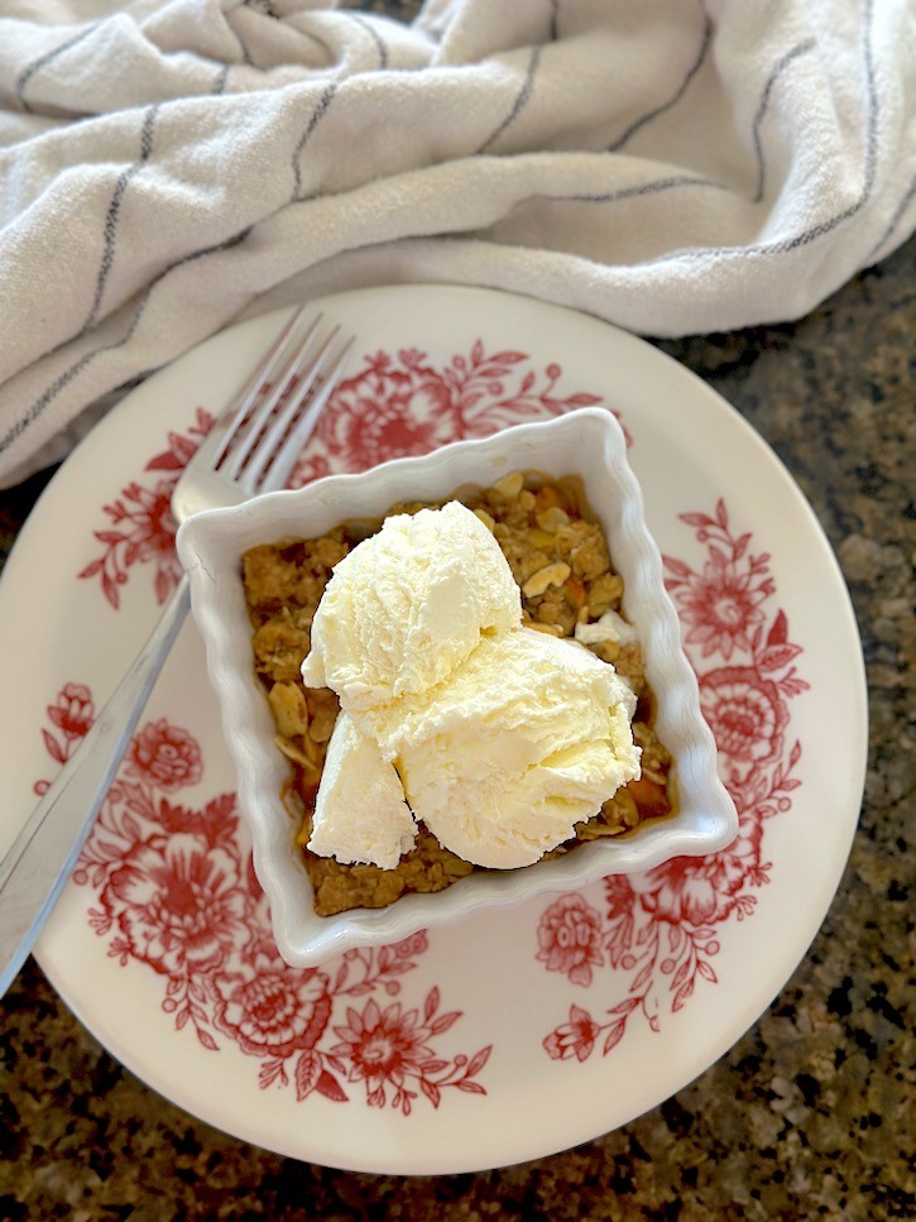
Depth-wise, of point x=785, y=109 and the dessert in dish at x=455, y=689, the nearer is the dessert in dish at x=455, y=689.
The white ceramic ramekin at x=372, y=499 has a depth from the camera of 13.9in.
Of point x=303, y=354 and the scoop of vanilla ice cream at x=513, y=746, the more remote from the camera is point x=303, y=354.
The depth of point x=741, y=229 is 15.6in.
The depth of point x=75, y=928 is 14.3in.
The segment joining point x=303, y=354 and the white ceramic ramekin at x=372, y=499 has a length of 2.1in.
